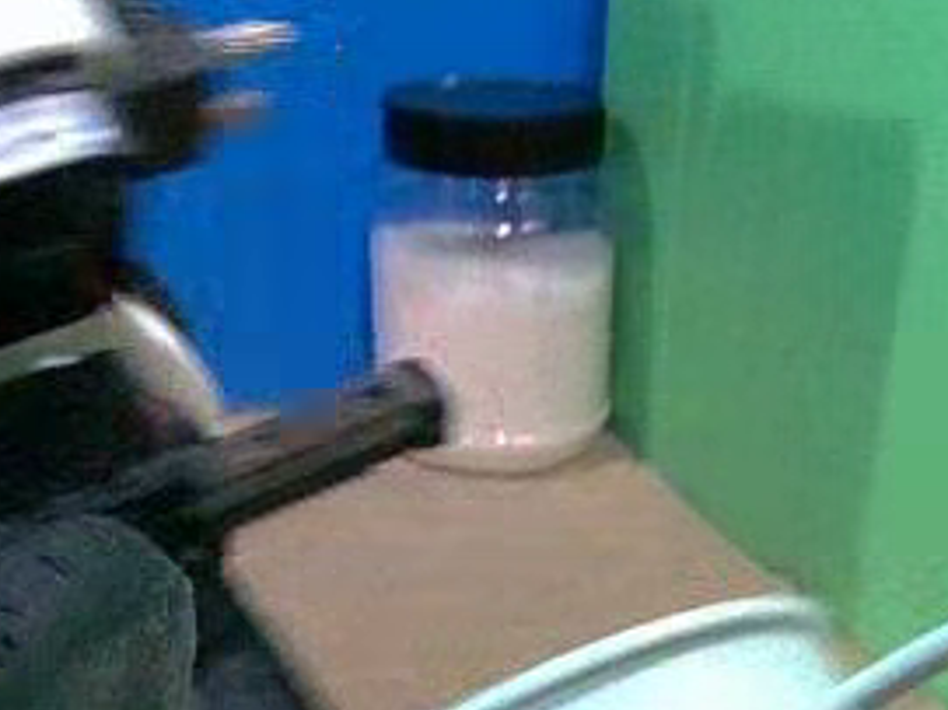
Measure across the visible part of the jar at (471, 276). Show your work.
Actual span ≈ 10.4 cm
Edges: (376, 276), (610, 276)
Span in the image = 610 − 376 = 234 px
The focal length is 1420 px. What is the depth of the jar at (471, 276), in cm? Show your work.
Depth = focal length × actual span ÷ span in the image = 1420 × 10.4 ÷ 234 = 63.1 cm
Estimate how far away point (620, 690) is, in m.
0.167
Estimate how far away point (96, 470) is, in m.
0.180
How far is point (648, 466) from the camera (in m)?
0.644
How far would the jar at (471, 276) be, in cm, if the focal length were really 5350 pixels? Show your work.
Depth = focal length × actual span ÷ span in the image = 5350 × 10.4 ÷ 234 = 237.8 cm
